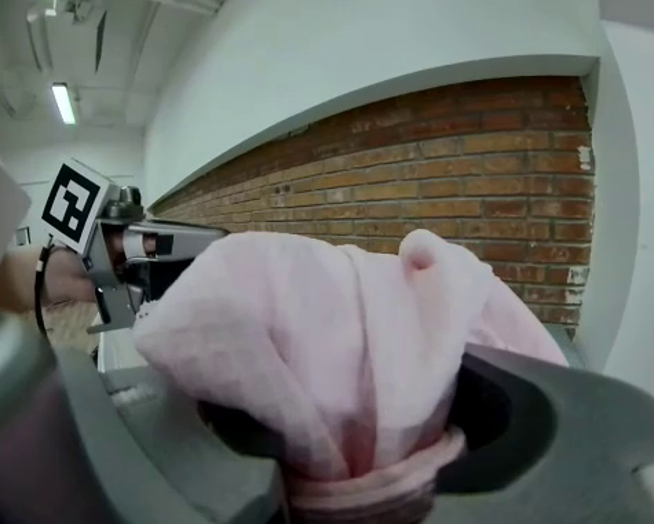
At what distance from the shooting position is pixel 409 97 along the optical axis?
0.47 m

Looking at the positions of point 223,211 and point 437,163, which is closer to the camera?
point 437,163

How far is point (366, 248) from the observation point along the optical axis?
0.71 metres

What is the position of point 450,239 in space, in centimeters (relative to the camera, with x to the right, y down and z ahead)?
(34.9, -5.9, 52.0)

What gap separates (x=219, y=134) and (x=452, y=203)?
3.869ft

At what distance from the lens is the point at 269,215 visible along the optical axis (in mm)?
1033

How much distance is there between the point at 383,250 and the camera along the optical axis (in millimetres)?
671

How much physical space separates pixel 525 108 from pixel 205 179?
1910 millimetres

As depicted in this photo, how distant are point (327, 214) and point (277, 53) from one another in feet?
2.28

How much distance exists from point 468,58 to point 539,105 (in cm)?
23.3

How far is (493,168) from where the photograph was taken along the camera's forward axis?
1.293ft

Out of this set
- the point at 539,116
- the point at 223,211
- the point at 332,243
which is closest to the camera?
the point at 539,116

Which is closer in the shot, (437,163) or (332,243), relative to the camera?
(437,163)

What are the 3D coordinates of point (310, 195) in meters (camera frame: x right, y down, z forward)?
(-0.072, -0.268, 0.822)

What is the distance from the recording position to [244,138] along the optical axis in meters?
0.82

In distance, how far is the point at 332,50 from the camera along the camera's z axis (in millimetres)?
455

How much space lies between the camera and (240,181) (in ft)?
3.79

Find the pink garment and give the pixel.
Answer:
[336,330]
